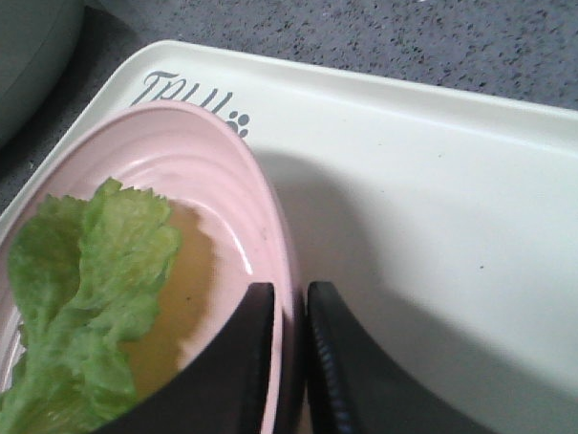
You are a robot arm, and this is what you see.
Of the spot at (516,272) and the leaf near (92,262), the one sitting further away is the leaf near (92,262).
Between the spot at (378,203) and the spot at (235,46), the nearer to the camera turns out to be the spot at (378,203).
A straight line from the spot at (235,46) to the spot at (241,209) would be 0.157m long.
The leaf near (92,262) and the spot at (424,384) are 0.128m apart.
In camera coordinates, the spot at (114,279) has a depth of 0.178m.
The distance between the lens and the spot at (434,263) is 0.166m.
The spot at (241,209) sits 0.170m from the camera.
